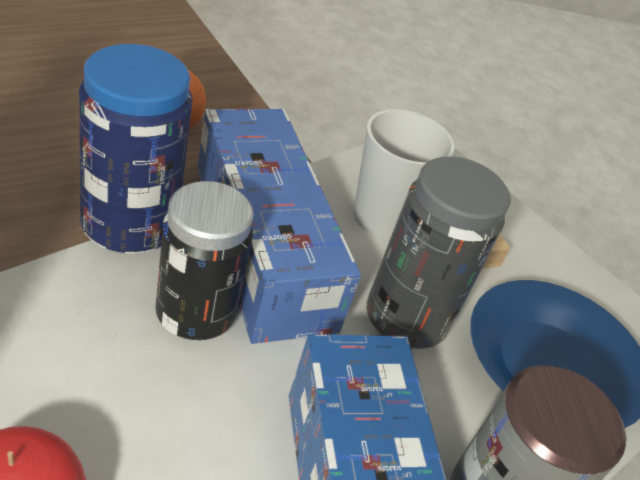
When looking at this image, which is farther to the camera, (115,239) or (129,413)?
(115,239)

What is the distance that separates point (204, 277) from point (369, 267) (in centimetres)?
19.1

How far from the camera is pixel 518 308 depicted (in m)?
0.642

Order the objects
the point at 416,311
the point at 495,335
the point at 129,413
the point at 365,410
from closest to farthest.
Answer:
1. the point at 365,410
2. the point at 129,413
3. the point at 416,311
4. the point at 495,335

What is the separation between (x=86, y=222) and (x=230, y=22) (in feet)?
6.039

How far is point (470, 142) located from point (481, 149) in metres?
0.038

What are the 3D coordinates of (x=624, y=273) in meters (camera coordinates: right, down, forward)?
(0.744, 0.082, 1.837)

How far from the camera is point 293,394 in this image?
0.524 metres

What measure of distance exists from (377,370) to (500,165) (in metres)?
1.670

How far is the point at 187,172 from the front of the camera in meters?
0.694

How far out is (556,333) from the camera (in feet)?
2.095

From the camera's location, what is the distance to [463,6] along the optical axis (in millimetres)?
2758

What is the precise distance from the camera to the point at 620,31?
114.10 inches

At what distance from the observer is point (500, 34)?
2654 mm

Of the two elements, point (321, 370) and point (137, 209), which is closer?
point (321, 370)

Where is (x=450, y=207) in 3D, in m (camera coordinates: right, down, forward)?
(0.087, -0.022, 0.501)

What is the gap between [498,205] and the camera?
513 mm
